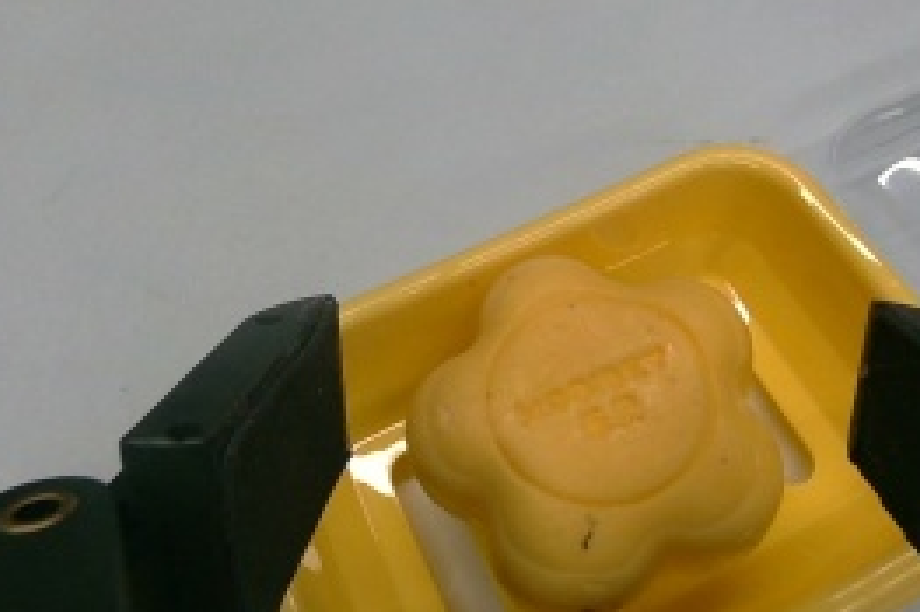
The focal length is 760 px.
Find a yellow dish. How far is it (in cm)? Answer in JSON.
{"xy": [722, 218], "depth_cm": 16.8}
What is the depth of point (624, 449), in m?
0.121
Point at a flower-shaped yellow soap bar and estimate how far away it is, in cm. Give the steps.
Location: (589, 431)
Edge pixels: (431, 496), (751, 353)
Size in the image = √((751 − 431)² + (496 − 353)²) = 350 px
Real size ≈ 6.0 cm
Depth = focal length × real size ÷ size in the image = 760 × 6.0 ÷ 350 = 13.0 cm
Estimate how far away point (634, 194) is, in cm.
15.7
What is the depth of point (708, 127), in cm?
21.1
